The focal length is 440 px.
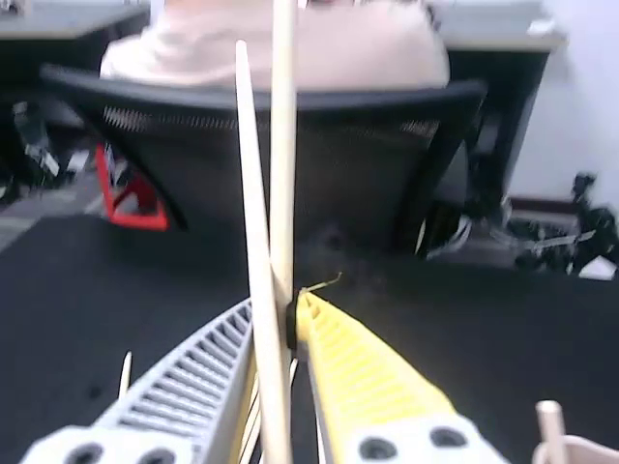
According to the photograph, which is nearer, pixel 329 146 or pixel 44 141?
pixel 329 146

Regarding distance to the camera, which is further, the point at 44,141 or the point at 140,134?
the point at 44,141

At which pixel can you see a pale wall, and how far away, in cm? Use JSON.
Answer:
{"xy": [571, 107], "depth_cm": 165.9}

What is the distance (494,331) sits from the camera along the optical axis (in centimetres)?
40.3

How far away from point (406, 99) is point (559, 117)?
1596 mm

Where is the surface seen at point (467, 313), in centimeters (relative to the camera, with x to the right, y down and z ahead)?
(16.0, 8.3, 41.9)

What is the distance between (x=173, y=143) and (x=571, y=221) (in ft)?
6.14

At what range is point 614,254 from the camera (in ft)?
5.10

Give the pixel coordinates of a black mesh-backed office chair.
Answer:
(387, 145)

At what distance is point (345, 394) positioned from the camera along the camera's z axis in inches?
3.55

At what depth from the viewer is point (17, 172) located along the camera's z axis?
1.75 metres

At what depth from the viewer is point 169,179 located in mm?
534

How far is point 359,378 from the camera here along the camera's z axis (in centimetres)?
9.4

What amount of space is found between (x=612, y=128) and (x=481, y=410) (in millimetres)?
1713

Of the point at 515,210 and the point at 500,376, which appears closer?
the point at 500,376

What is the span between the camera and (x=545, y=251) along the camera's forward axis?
5.686 feet

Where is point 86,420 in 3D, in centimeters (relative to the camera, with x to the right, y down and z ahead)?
(-16.3, 14.9, 34.0)

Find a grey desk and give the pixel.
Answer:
[68, 19]

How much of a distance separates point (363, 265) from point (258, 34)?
266 mm

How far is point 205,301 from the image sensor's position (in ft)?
1.43
